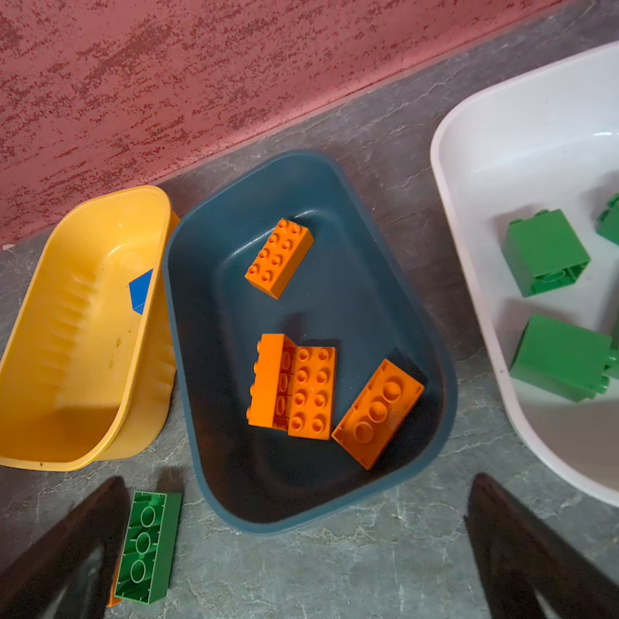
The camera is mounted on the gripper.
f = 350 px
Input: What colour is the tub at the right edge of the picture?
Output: The tub on the right is white.
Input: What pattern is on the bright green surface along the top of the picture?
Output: It's reddish-pink with darker speckles, not green.
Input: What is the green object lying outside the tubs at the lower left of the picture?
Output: It is a toy building brick.
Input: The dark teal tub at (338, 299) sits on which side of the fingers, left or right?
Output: To grasp the dark teal tub at (338, 299), the jaws have to slide right.
